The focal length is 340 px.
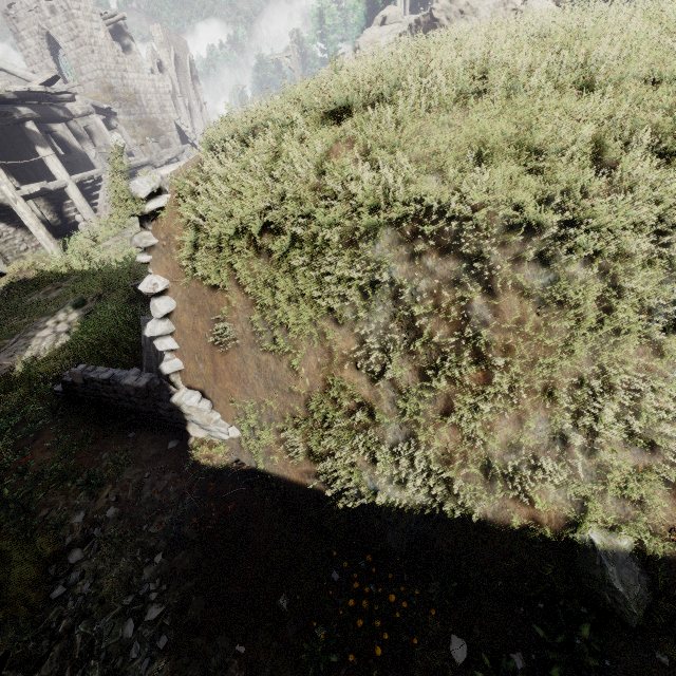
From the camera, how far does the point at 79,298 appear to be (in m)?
8.70

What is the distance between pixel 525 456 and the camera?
2.49 meters

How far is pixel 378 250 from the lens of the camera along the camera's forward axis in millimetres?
2768

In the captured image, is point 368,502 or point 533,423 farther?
point 368,502

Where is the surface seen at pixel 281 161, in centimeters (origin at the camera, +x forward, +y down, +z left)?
(290, -152, 49)

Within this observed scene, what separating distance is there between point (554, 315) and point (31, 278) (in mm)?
14339

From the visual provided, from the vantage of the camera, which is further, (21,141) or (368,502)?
(21,141)

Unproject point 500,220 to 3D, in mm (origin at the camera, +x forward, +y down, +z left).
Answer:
(2426, -845, -1164)

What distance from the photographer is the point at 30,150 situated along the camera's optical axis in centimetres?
1362

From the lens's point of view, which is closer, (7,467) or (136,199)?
(136,199)

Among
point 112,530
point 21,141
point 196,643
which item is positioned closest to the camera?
point 196,643

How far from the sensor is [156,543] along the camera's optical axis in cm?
358

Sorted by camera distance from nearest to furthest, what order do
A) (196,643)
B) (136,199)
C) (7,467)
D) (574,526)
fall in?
1. (574,526)
2. (196,643)
3. (136,199)
4. (7,467)

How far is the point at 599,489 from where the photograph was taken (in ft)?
7.48

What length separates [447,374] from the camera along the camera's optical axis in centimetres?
259

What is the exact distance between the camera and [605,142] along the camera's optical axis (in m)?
2.22

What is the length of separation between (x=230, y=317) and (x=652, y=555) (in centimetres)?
387

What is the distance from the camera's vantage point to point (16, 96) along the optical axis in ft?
36.1

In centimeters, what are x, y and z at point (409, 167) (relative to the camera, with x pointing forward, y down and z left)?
(246, -124, -52)

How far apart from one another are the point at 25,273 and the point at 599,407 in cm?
1551

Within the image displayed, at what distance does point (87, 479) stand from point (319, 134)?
495 cm

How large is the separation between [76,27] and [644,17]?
99.9ft

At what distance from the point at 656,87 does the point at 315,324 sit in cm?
310
